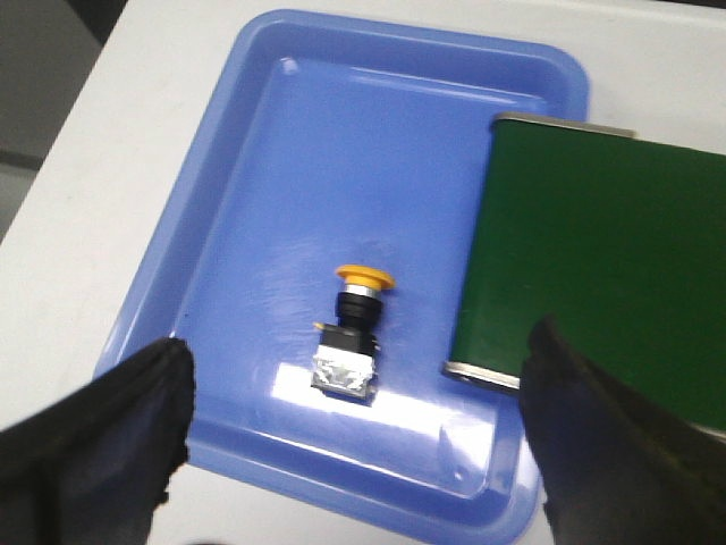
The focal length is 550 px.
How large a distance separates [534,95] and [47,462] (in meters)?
0.406

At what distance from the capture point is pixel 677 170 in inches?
12.28

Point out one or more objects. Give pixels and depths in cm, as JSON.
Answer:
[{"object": "button", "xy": [351, 333], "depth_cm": 33.3}, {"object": "blue tray", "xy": [227, 169], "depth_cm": 41.8}]

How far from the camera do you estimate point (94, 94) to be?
467mm

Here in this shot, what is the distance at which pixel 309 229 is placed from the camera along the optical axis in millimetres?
398

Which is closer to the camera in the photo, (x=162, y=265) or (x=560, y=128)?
(x=560, y=128)

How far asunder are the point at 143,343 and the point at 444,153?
9.61 inches

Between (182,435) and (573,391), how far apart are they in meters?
0.070

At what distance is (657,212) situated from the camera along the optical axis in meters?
0.304

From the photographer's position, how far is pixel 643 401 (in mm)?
85

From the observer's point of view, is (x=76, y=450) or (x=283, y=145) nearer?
(x=76, y=450)

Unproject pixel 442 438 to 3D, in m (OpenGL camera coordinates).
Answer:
(0.047, -0.114, -0.332)

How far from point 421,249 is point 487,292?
0.300 ft

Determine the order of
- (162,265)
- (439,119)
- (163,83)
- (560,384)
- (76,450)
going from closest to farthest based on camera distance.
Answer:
(76,450), (560,384), (162,265), (439,119), (163,83)

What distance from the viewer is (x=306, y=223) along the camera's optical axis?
40.0 centimetres

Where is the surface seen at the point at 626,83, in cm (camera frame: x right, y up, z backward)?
(19.5, 12.2, -41.7)

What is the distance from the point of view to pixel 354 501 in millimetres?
297

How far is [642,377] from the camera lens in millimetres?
271
